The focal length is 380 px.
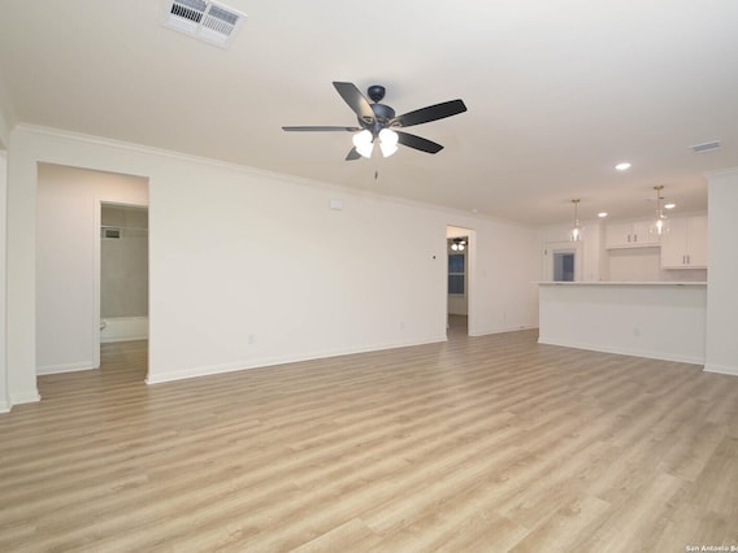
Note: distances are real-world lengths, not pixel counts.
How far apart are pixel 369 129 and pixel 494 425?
2474 mm

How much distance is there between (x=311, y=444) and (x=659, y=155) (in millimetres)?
4602

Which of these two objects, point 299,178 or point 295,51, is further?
point 299,178

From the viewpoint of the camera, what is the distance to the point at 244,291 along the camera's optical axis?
16.0 feet

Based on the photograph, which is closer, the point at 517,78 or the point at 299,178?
the point at 517,78

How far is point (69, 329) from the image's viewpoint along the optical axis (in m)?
4.93

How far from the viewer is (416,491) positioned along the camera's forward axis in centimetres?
206

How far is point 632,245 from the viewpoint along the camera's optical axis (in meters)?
8.04

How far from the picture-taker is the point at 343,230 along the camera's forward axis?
5.79 metres

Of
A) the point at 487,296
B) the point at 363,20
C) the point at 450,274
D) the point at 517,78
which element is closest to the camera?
the point at 363,20

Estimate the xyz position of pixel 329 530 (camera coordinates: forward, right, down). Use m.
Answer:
(1.75, -0.18, 1.17)

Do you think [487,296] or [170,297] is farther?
[487,296]

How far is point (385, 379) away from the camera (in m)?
4.38

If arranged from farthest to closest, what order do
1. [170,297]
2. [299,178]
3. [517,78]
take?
1. [299,178]
2. [170,297]
3. [517,78]

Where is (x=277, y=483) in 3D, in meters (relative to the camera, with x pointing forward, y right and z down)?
(2.17, -0.52, 1.18)

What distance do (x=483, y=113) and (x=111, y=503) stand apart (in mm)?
3615

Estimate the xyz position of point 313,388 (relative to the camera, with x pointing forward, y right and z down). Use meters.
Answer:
(4.02, -0.58, 1.19)

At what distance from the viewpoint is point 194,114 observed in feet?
11.0

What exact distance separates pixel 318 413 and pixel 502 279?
6.28 meters

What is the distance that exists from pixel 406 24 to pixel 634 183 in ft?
15.4

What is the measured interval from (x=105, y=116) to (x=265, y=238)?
2.10m

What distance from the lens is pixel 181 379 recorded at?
4370mm

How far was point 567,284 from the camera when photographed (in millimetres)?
6726
